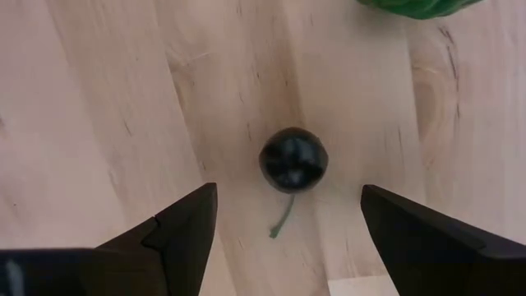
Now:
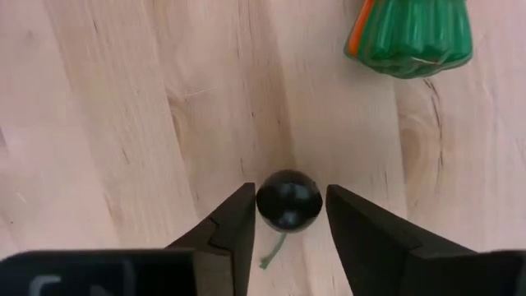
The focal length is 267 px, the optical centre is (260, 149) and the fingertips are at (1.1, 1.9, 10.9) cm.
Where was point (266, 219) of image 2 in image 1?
[272, 181]
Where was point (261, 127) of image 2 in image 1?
[267, 88]
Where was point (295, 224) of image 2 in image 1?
[301, 184]
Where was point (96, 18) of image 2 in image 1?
out of view
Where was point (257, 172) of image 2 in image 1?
[264, 136]
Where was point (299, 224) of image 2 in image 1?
[305, 184]
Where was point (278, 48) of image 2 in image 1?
[282, 2]
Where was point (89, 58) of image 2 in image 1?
[84, 26]
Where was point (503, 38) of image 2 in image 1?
out of view
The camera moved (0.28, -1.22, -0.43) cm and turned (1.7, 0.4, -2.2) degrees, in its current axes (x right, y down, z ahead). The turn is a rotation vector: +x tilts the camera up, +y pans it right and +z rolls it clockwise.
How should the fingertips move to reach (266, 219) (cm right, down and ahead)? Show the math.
In image 1: (272, 181)
Lens distortion: small
Without the rotation = (272, 181) rotated by (-1.7, -0.4, 2.2) degrees = (269, 189)
Shift in y = 189 - 219 = -30 px
Pixels from centre = 189 - 149 = 40 px
Depth = (focal length × move down - pixels from centre × move ahead) / shift = (267 × (-1.22) - 40 × (-0.43)) / (-30) = (-325.74 - (-17.2)) / (-30) = -308.54 / (-30) = 10.3 cm
Right of the camera = (x - centre x) × depth / focal length = (266 - 260) × 10.3 / 267 = 0.2 cm
Down from the camera = (y - centre y) × depth / focal length = (219 - 149) × 10.3 / 267 = 2.7 cm
Offset = (right, down, depth) - fingertips = (0.2, 2.7, 10.3) - (1.1, 1.9, 10.9) = (-0.9, 0.8, -0.6) cm
Would closing now pinch that exact spot? yes
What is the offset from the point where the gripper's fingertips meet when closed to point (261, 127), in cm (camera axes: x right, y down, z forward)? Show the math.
In image 1: (267, 88)
Lens distortion: small
Without the rotation = (267, 88) rotated by (-1.7, -0.4, 2.2) degrees = (267, 97)
Shift in y = 97 - 127 = -30 px
Pixels from centre = 97 - 149 = -52 px
Depth = (focal length × move down - pixels from centre × move ahead) / shift = (267 × (-1.22) - (-52) × (-0.43)) / (-30) = (-325.74 - 22.36) / (-30) = -348.1 / (-30) = 11.6 cm
Right of the camera = (x - centre x) × depth / focal length = (261 - 260) × 11.6 / 267 = 0.0 cm
Down from the camera = (y - centre y) × depth / focal length = (127 - 149) × 11.6 / 267 = -1.0 cm
Offset = (right, down, depth) - fingertips = (0.0, -1.0, 11.6) - (1.1, 1.9, 10.9) = (-1.1, -2.9, 0.7) cm
Would closing now pinch that exact spot? no
